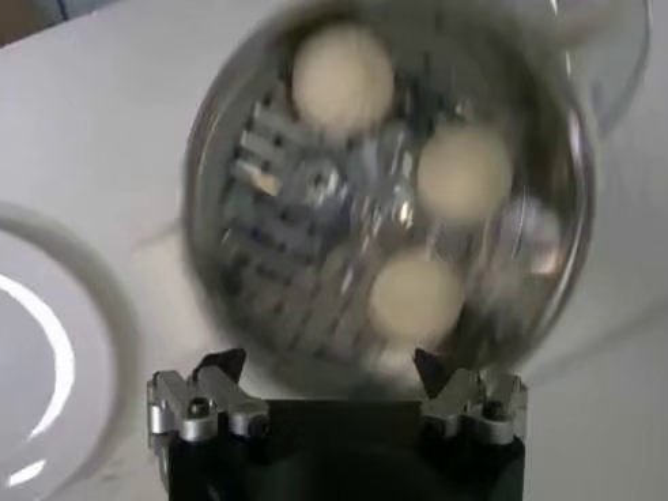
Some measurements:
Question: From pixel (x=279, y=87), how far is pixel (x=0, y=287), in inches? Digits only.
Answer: 13.7

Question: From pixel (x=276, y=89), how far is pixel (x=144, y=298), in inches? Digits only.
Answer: 10.6

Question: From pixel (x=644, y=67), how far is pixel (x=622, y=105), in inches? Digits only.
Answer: 2.2

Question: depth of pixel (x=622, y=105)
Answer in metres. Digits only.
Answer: 0.589

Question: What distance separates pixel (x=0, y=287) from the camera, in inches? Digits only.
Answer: 16.8

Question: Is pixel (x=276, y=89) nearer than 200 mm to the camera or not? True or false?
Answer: False

